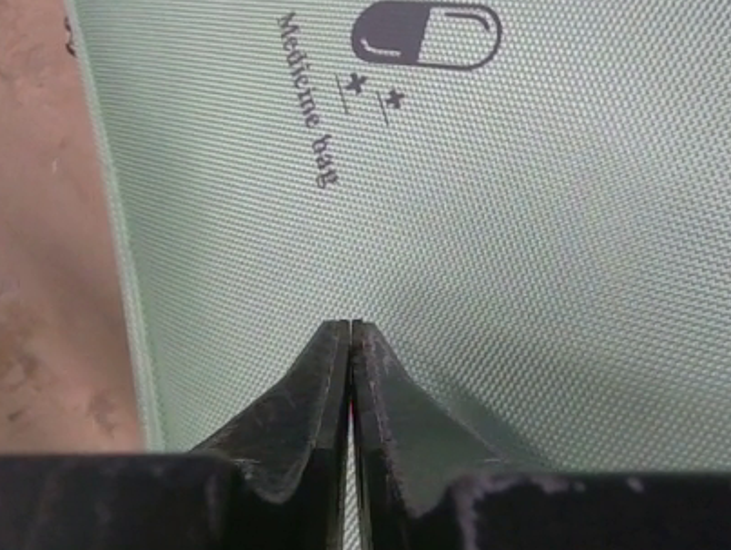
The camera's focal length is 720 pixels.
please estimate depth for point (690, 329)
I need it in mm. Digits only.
147
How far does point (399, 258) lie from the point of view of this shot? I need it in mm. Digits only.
175
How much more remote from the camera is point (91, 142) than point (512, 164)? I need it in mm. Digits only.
201
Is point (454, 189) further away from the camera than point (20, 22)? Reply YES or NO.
NO
